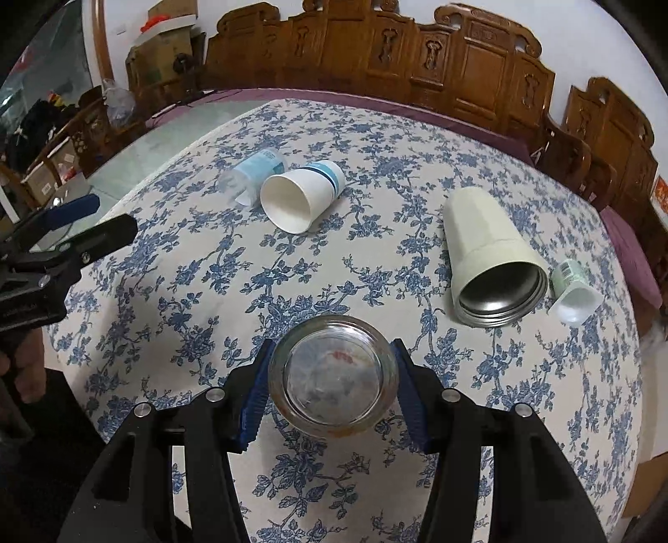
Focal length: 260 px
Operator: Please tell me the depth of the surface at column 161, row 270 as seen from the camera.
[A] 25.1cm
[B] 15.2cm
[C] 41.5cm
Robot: A
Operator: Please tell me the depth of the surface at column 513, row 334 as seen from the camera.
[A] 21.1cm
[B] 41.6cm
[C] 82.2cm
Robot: A
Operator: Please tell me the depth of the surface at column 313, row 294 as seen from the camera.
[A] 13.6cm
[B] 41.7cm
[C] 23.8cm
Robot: C
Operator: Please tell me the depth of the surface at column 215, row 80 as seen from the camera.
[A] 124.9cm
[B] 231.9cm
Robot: A
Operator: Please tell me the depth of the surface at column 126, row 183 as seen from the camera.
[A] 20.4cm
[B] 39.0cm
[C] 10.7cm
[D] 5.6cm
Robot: B
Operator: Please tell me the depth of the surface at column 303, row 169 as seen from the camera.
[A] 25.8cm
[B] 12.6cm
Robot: A
